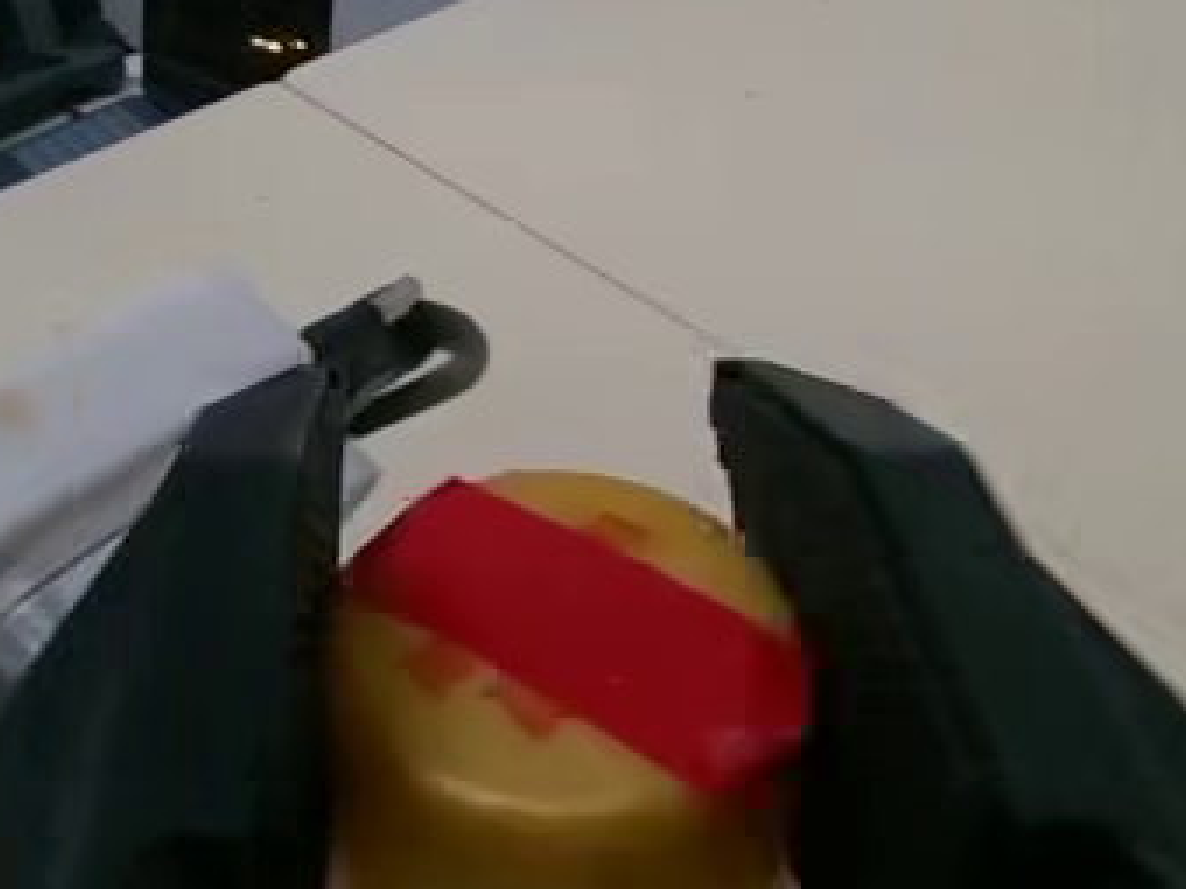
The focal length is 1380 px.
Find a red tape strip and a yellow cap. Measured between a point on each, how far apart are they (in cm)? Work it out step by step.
Red tape strip: at (701, 687), depth ≈ 7.3 cm
Yellow cap: at (537, 887), depth ≈ 6.9 cm
Offset across the image ≈ 1.3 cm
Depth offset = 7.3 − 6.9 = 0.4 cm
Straight-line distance = √(offset across the image² + depth offset²) = √(1.3² + 0.4²) = 1.4 cm
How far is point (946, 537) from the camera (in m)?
0.07
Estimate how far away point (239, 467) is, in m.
0.08
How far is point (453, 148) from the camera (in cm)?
54.5
